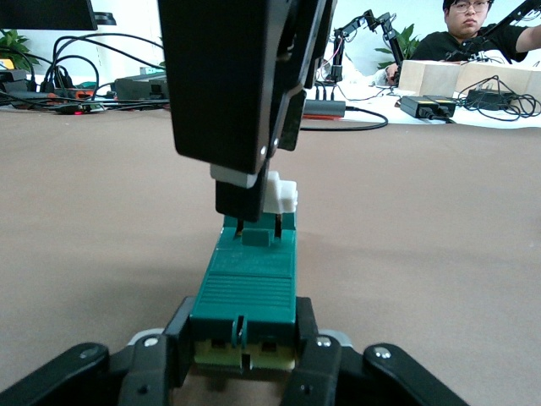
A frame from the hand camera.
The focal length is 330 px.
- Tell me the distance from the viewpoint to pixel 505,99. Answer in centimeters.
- Somewhere near 74.9 cm.
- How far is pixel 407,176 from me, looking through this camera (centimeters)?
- Roughly 35.4 cm from the viewpoint.
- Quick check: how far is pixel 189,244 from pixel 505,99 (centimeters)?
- roughly 83.7 cm
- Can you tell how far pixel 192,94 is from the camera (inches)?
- Depth: 4.3 in.
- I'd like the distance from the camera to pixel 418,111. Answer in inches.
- Pixel 418,111 sits about 26.4 in away.
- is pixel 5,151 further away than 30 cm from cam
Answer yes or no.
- yes
